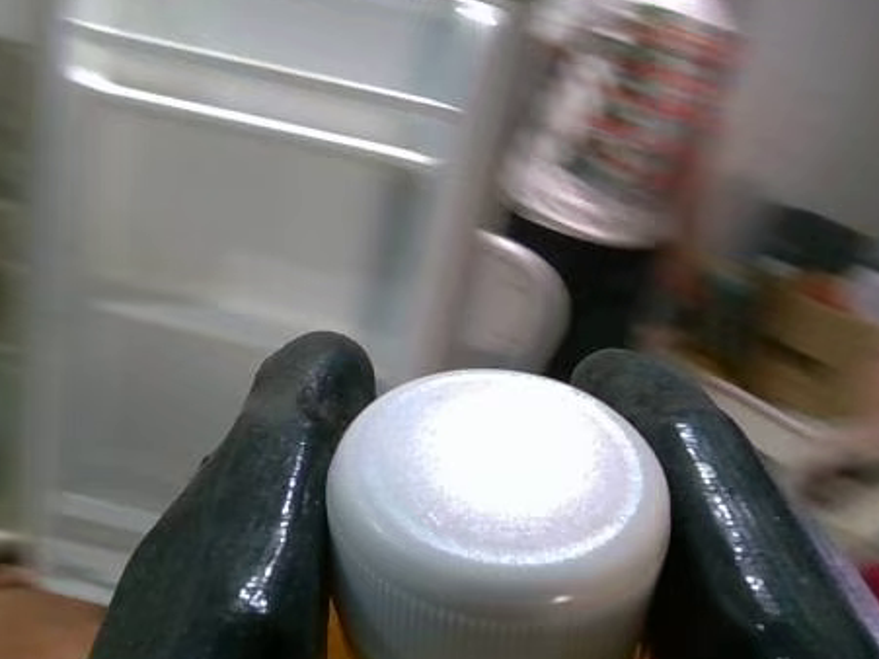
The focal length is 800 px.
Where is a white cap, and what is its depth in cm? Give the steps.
Position in the image: (497, 505)
Edges: (334, 554), (663, 554)
Apparent span = 663 - 334 = 329 px
True span: about 2.6 cm
Distance from the camera = focal length * true span / apparent span = 800 * 2.6 / 329 = 6.3 cm
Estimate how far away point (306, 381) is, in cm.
7.9
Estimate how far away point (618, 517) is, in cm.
6.2
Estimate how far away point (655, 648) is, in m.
0.068
